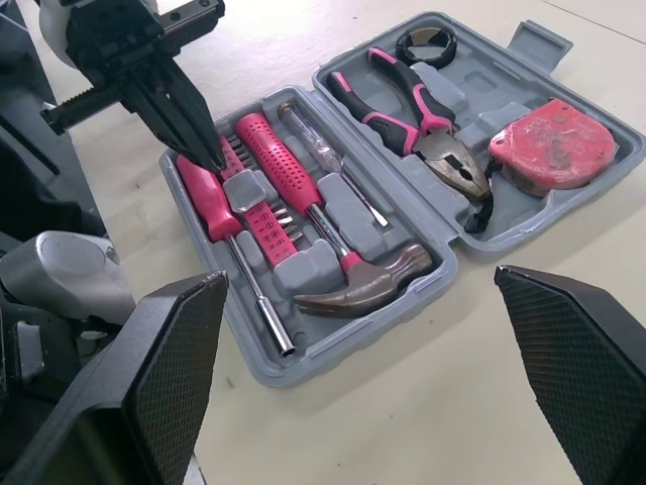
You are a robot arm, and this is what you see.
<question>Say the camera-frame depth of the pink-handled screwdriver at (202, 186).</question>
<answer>approximately 0.266 m</answer>
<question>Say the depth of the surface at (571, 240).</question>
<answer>approximately 0.216 m</answer>
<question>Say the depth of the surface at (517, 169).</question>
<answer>approximately 0.225 m</answer>
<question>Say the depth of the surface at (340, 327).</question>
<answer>approximately 0.206 m</answer>
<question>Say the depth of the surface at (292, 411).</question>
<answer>approximately 0.199 m</answer>
